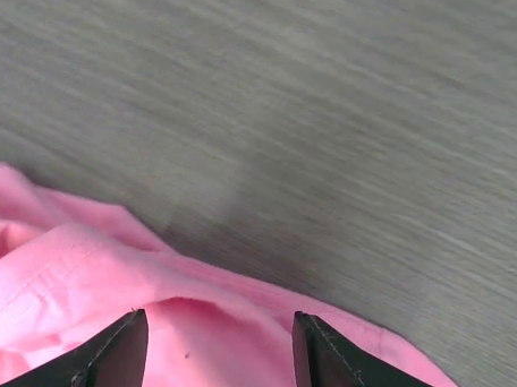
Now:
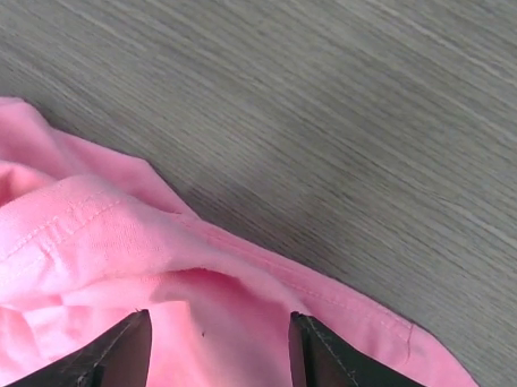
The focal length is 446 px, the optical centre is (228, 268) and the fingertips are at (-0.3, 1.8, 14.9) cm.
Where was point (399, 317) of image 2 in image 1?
[369, 323]
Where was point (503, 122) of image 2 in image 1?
[436, 138]
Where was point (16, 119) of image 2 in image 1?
[2, 182]
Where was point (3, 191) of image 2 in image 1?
[0, 246]
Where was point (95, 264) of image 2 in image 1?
[85, 302]
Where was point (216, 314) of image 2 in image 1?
[197, 337]
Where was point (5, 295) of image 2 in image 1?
[7, 339]
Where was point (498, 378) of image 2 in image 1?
[467, 369]
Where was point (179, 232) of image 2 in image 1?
[159, 267]
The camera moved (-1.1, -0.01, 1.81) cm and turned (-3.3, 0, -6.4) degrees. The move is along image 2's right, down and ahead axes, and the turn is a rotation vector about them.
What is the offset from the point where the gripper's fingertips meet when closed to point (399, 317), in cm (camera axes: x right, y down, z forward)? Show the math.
Match in image 1: (369, 323)
Lens distortion: small
With the camera's turn undone = (369, 323) rotated by (3.3, 0, 6.4) degrees = (363, 312)
Shift in x = 363 − 399 = -36 px
Pixels from centre = 363 − 228 = 135 px
Depth = (focal length × move right − pixels from centre × move ahead) ÷ shift = (446 × (-1.1) − 135 × 1.81) ÷ (-36) = (-490.6 − 244.35) ÷ (-36) = -734.95 ÷ (-36) = 20.4 cm
Right of the camera = (x − centre x) × depth ÷ focal length = (399 − 228) × 20.4 ÷ 446 = 7.8 cm
Down from the camera = (y − centre y) × depth ÷ focal length = (317 − 268) × 20.4 ÷ 446 = 2.2 cm
From the fingertips = (right, down, depth) − fingertips = (7.8, 2.2, 20.4) − (-0.3, 1.8, 14.9) = (8.1, 0.4, 5.5) cm
Is that point where the fingertips would close? no
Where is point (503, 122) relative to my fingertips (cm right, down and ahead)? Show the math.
Match in image 1: (436, 138)
Lens distortion: small
With the camera's turn undone = (436, 138) rotated by (3.3, 0, 6.4) degrees = (454, 134)
Shift in x = 454 − 503 = -49 px
Pixels from centre = 454 − 228 = 226 px
Depth = (focal length × move right − pixels from centre × move ahead) ÷ shift = (446 × (-1.1) − 226 × 1.81) ÷ (-49) = (-490.6 − 409.06) ÷ (-49) = -899.66 ÷ (-49) = 18.4 cm
Right of the camera ≈ 11.5 cm
Down from the camera ≈ -6.1 cm
From the fingertips = (right, down, depth) − fingertips = (11.5, -6.1, 18.4) − (-0.3, 1.8, 14.9) = (11.8, -7.9, 3.5) cm
Is that point where the fingertips would close? no
